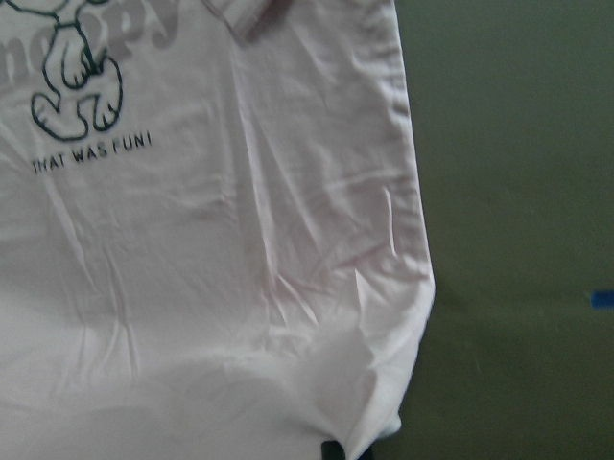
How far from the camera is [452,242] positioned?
0.958ft

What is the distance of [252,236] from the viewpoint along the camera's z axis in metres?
0.330

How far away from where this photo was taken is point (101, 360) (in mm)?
348

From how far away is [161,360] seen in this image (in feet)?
1.093

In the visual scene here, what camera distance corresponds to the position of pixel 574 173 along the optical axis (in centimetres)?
27.4

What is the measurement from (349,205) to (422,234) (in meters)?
0.053

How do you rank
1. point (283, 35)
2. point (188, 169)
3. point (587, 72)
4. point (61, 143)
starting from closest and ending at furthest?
1. point (587, 72)
2. point (283, 35)
3. point (188, 169)
4. point (61, 143)

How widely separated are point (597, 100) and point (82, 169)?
1.221 feet

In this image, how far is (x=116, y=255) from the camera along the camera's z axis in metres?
0.360

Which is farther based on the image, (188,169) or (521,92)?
(188,169)

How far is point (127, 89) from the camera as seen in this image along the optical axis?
344 millimetres

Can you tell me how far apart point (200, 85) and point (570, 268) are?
0.931 ft

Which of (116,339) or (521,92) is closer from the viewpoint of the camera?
(521,92)

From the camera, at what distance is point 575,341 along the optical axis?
27.6cm

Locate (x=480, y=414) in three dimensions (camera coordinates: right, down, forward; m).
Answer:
(0.113, 0.122, 0.290)

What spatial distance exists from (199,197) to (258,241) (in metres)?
0.057

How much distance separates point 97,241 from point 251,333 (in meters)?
0.152

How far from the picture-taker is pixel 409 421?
303 mm

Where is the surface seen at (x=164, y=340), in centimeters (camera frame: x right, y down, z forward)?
(-11.1, 8.7, 34.1)

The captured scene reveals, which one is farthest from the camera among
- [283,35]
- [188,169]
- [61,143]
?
[61,143]

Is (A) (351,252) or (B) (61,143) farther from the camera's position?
(B) (61,143)

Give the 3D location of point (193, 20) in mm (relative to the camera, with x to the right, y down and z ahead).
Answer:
(-85, -154, 328)
